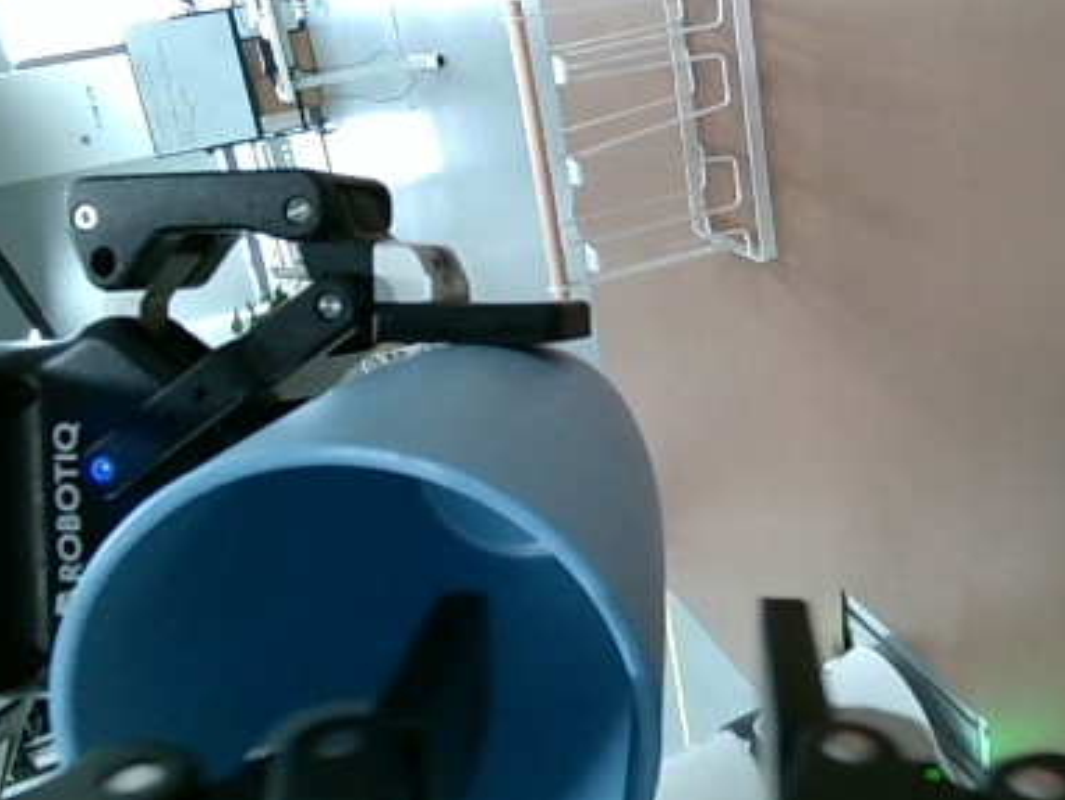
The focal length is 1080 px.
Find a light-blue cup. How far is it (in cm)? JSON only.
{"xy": [263, 595], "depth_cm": 18.7}
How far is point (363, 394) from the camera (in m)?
0.167
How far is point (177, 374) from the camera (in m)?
0.250
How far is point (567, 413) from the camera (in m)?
0.179
